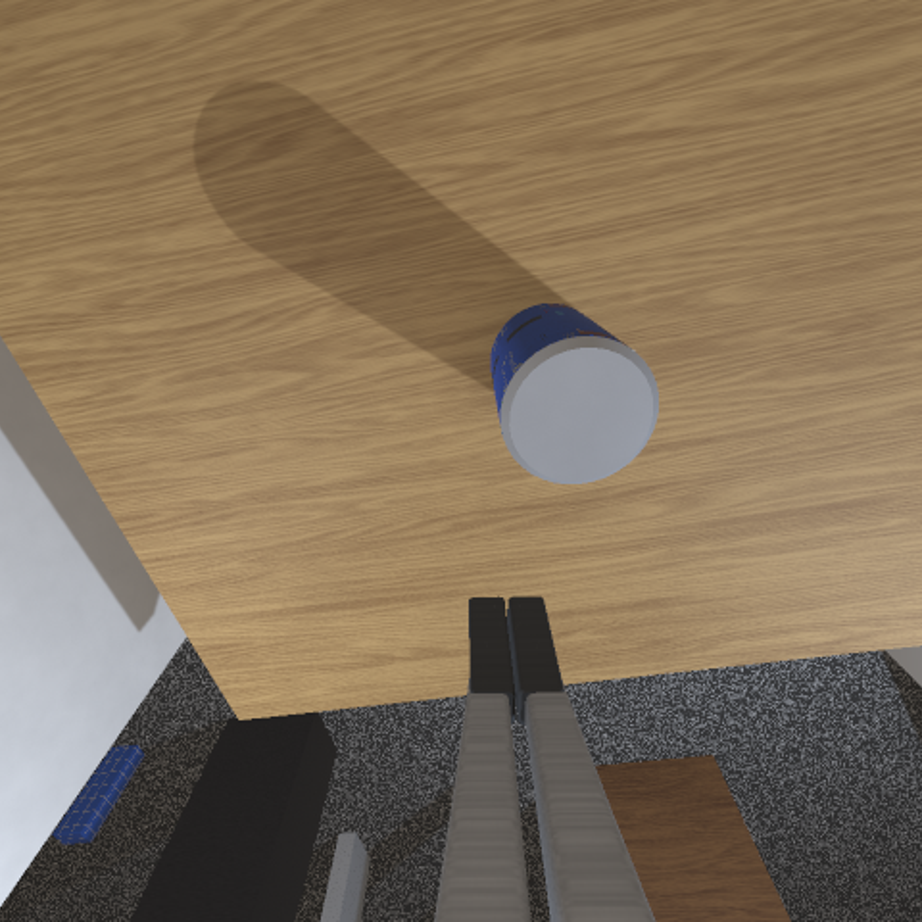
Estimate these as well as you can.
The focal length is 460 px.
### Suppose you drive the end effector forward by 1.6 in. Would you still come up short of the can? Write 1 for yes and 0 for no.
1

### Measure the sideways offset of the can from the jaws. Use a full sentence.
The lateral move that lines the hand up with the can is 1.4 in to the right.

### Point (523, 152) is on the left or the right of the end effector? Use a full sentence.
Relative to the end effector, point (523, 152) falls on the right.

